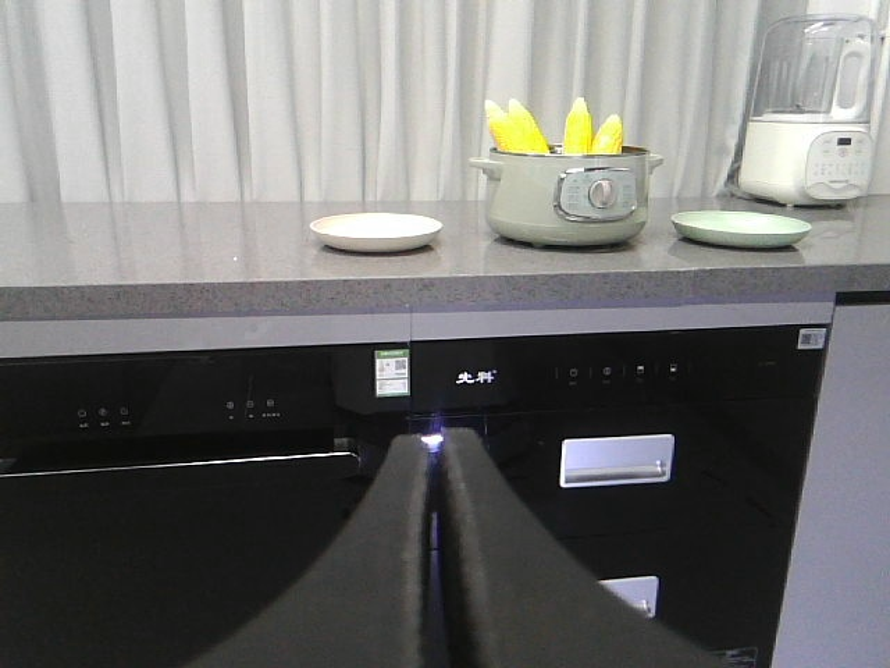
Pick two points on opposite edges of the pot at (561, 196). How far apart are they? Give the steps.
Physical size ~ 23.0 cm
Opposite edges: (486, 198), (647, 194)
Size in the image = sqrt((647 - 486)**2 + (198 - 194)**2) = 161 px
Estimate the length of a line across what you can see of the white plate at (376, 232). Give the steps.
Physical size ~ 17.5 cm
Opposite edges: (313, 232), (438, 232)
Size in the image = 438 - 313 = 125 px
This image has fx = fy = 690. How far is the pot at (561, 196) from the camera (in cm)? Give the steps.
Distance from the camera = focal length * physical size / size in the image = 690 * 23.0 / 161 = 98.6 cm
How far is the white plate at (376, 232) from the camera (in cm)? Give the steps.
Distance from the camera = focal length * physical size / size in the image = 690 * 17.5 / 125 = 96.6 cm
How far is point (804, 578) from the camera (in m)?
1.09
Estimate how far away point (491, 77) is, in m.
1.41
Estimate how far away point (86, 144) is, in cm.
135.4
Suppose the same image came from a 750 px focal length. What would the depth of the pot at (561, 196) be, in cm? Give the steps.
Distance from the camera = focal length * physical size / size in the image = 750 * 23.0 / 161 = 107.1 cm
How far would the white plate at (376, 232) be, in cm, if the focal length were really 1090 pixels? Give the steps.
Distance from the camera = focal length * physical size / size in the image = 1090 * 17.5 / 125 = 152.6 cm
